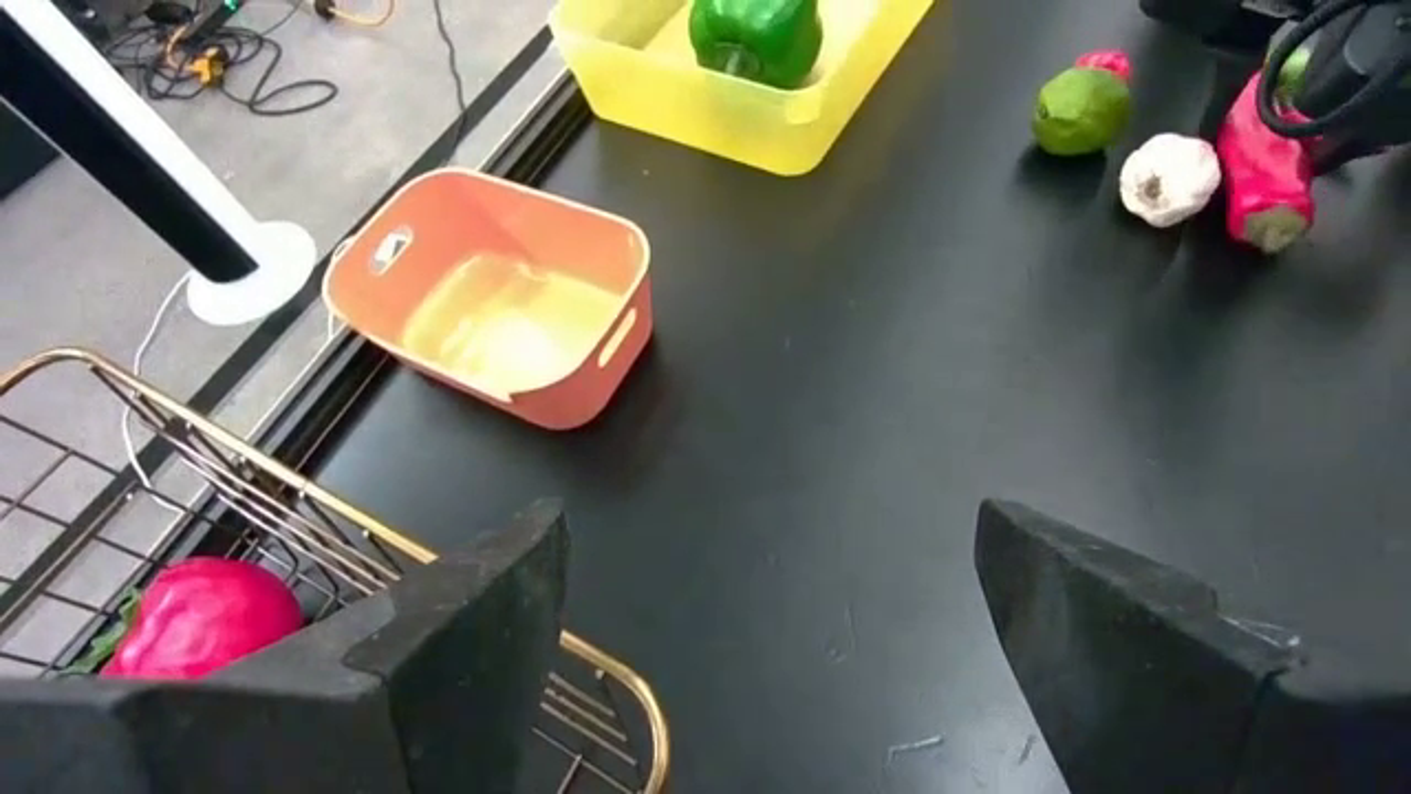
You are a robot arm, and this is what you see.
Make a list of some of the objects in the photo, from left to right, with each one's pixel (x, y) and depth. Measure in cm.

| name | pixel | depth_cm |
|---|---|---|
| pink round vegetable | [199, 616] | 27.1 |
| white round stand | [285, 256] | 162.6 |
| orange plastic basket | [534, 305] | 40.0 |
| yellow plastic bin | [633, 65] | 41.4 |
| green lime | [1079, 111] | 37.9 |
| pink round vegetable | [1112, 60] | 40.4 |

